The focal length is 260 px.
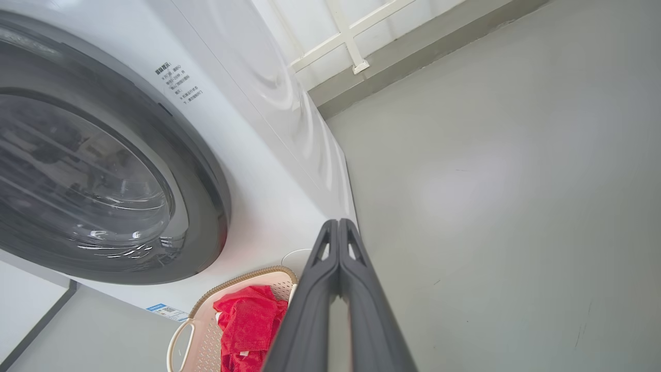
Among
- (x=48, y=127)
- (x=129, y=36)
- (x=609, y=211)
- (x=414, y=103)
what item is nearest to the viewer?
(x=129, y=36)

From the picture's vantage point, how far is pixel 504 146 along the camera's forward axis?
630 mm

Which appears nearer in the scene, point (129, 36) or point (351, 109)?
point (129, 36)

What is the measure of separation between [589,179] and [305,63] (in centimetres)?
115.9

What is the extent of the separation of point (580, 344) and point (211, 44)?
66.8 centimetres

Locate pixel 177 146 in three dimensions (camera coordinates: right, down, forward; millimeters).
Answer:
(-194, -77, 320)

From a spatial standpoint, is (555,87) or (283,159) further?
(555,87)

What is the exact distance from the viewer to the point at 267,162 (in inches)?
15.32

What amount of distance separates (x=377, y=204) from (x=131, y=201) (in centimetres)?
57.2

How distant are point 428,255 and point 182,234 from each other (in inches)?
19.51

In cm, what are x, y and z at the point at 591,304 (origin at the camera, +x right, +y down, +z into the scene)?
(39.8, 14.8, 36.5)

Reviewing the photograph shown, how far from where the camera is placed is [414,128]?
85.7cm

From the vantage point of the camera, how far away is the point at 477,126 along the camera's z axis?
71.9cm

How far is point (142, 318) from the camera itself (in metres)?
0.95

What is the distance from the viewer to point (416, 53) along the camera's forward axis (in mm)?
1059

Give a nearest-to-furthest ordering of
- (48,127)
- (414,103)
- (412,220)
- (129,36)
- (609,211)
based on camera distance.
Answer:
1. (129,36)
2. (48,127)
3. (609,211)
4. (412,220)
5. (414,103)

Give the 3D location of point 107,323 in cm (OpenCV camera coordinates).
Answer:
(-97.0, 51.0, 106.6)

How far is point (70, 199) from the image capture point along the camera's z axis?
0.46 m

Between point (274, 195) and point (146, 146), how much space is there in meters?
0.19

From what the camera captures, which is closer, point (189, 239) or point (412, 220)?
point (189, 239)

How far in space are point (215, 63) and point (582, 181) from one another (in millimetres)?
684

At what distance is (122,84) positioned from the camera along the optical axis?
28.0 cm

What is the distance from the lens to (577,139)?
0.54m
